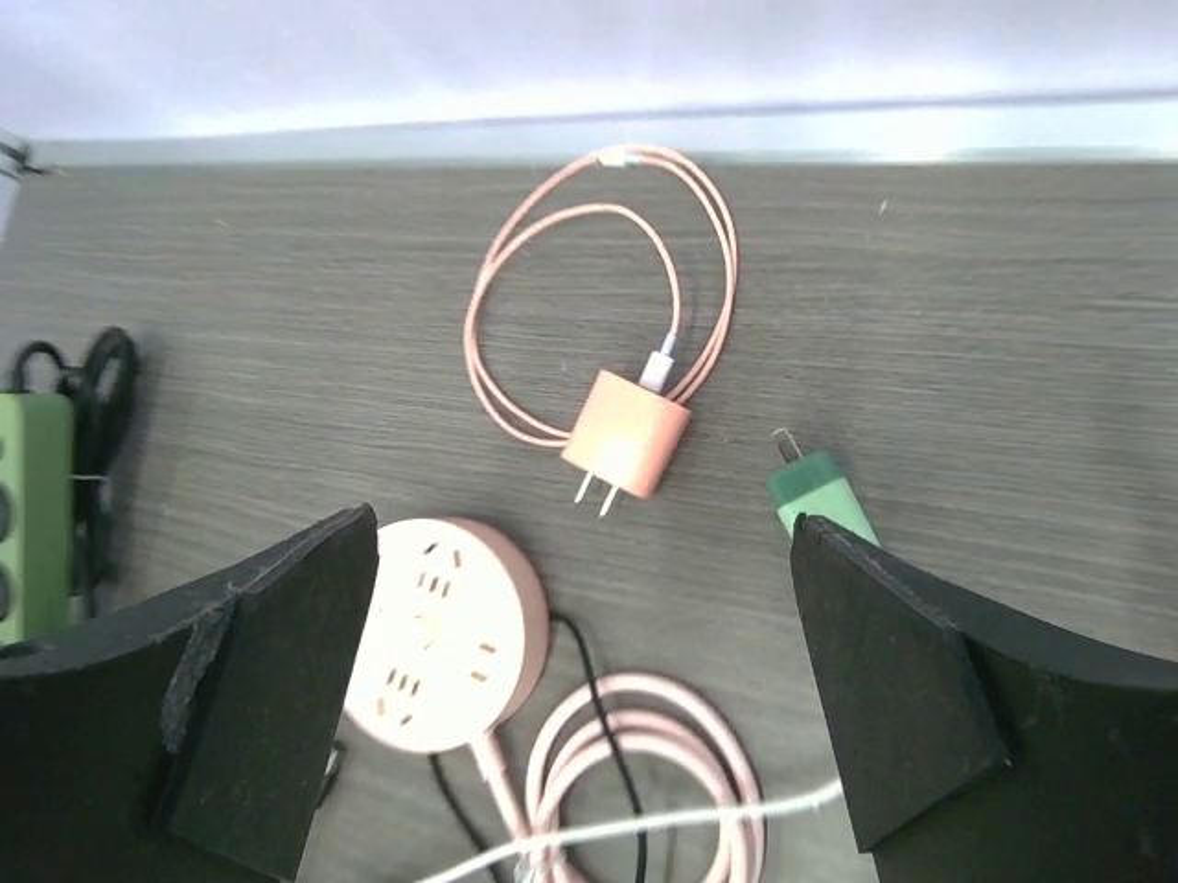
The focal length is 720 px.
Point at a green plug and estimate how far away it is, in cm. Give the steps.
Position in the image: (807, 486)
Endpoints: (777, 514), (846, 478)
Size in the image = sqrt((846 - 777)**2 + (514 - 478)**2) = 78 px
Actual size ~ 2.7 cm
Distance = focal length * actual size / size in the image = 720 * 2.7 / 78 = 24.9 cm
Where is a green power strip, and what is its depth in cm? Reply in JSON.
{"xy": [34, 422], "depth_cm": 39.0}
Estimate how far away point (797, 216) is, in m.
0.32
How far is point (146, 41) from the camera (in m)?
0.41
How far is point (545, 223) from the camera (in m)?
0.37
